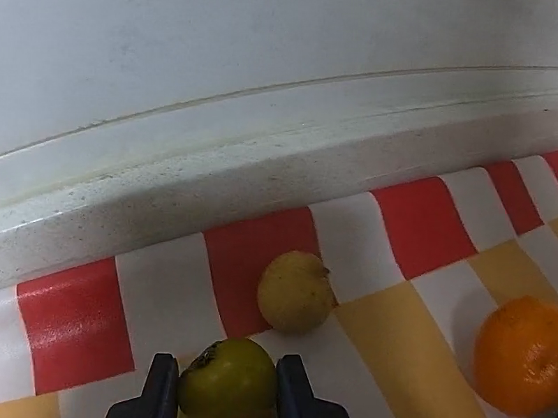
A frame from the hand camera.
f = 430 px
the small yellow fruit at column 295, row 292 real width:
25 millimetres.
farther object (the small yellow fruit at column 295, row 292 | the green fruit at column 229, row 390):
The small yellow fruit.
